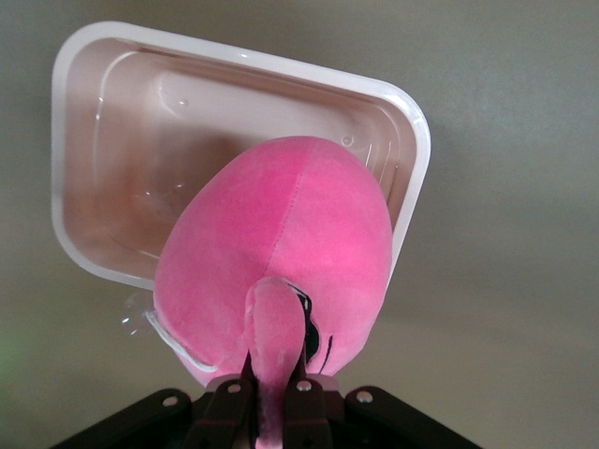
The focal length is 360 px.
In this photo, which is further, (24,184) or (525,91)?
(24,184)

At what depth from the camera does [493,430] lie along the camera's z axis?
566 mm

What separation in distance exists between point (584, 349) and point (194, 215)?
58.5 cm

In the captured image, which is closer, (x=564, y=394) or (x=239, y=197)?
(x=239, y=197)

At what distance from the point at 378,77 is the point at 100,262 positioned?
364 millimetres

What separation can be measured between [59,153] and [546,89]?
0.518 m

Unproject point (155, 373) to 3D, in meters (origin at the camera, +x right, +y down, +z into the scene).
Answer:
(-0.232, 0.235, 0.572)

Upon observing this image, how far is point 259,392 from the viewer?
0.413 feet

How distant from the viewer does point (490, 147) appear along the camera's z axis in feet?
1.433

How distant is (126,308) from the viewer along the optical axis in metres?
0.538

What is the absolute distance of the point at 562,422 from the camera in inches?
21.71

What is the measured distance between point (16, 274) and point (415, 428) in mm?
631

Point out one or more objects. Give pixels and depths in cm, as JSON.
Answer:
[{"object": "tub", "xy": [122, 150], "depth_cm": 41.2}, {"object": "toy", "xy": [281, 253], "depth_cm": 17.7}]

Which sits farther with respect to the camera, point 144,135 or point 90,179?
point 144,135

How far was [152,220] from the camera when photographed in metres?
0.463

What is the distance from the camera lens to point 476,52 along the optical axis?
0.406m

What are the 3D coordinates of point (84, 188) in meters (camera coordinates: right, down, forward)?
(-0.221, -0.038, 0.366)

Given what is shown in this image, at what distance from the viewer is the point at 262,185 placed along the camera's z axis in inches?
7.80
